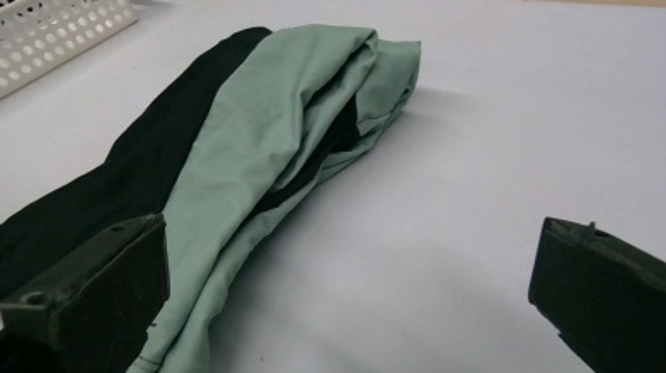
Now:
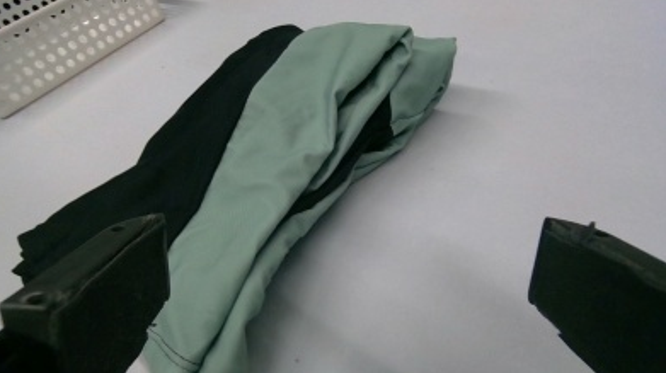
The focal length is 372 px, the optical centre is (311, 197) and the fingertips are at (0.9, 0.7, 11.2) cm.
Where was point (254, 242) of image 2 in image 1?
[217, 240]
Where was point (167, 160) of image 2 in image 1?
[133, 160]
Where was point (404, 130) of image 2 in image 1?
[371, 130]
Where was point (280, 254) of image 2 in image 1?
[244, 252]
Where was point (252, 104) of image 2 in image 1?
[219, 104]
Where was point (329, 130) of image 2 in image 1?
[295, 129]
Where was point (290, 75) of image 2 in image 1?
[257, 75]
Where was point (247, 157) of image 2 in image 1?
[213, 156]
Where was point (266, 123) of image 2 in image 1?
[233, 122]
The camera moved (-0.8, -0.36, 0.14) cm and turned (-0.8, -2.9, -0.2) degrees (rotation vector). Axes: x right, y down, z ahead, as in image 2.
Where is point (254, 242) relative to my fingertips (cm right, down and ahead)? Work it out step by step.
Match in image 1: (217, 240)
Lens distortion: small
With the camera's turn undone = (217, 240) rotated by (0.8, 2.9, 0.2) degrees = (237, 234)
Parallax in x = 237 - 254 = -17 px
Pixels from centre = 237 - 311 = -74 px
Depth = (focal length * move right - pixels from centre * move ahead) / parallax = (372 * (-0.8) - (-74) * 0.14) / (-17) = (-297.6 - (-10.36)) / (-17) = -287.24 / (-17) = 16.9 cm
Right of the camera = (x - centre x) * depth / focal length = (254 - 311) * 16.9 / 372 = -2.6 cm
Down from the camera = (y - centre y) * depth / focal length = (242 - 197) * 16.9 / 372 = 2.0 cm
From the fingertips = (right, down, depth) - fingertips = (-2.6, 2.0, 16.9) - (0.9, 0.7, 11.2) = (-3.5, 1.3, 5.7) cm
Between the fingers? no
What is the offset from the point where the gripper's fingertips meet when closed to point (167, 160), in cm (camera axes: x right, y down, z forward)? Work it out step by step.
Match in image 1: (133, 160)
Lens distortion: small, but there's too little parallax to triangulate reliably
Depth: about 21.1 cm
Right of the camera = (x - centre x) * depth / focal length = (167 - 311) * 21.1 / 372 = -8.2 cm
Down from the camera = (y - centre y) * depth / focal length = (160 - 197) * 21.1 / 372 = -2.1 cm
From the fingertips = (right, down, depth) - fingertips = (-8.2, -2.1, 21.1) - (0.9, 0.7, 11.2) = (-9.1, -2.8, 9.9) cm
Between the fingers? no
